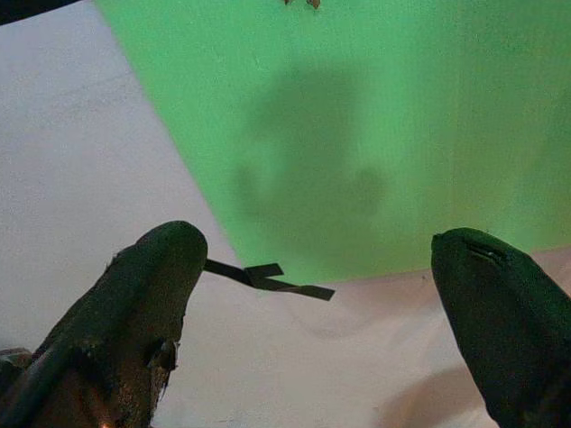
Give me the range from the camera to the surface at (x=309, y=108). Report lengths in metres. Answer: 0.212 metres from the camera.
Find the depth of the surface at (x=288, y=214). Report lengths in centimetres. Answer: The surface at (x=288, y=214) sits about 26.6 centimetres away.
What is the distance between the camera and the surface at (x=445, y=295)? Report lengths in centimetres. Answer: 9.1 centimetres, roughly.
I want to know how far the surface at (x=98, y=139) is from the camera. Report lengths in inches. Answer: 9.0 inches.
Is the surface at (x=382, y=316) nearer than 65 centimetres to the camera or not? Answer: yes
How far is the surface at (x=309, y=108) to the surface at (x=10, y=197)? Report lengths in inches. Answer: ~8.7 inches
